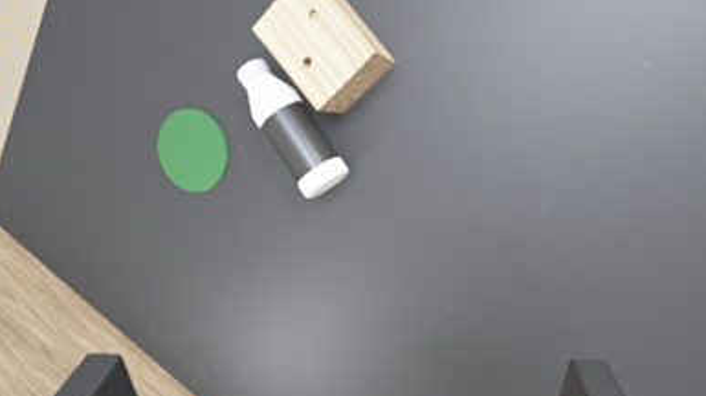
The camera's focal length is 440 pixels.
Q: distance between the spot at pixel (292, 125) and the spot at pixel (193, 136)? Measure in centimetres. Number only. 15.4
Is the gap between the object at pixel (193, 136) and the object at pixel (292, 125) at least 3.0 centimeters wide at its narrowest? Yes
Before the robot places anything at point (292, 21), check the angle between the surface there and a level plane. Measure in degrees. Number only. 0
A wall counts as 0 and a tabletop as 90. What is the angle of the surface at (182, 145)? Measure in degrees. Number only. 90
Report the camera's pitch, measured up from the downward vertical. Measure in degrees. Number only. 24
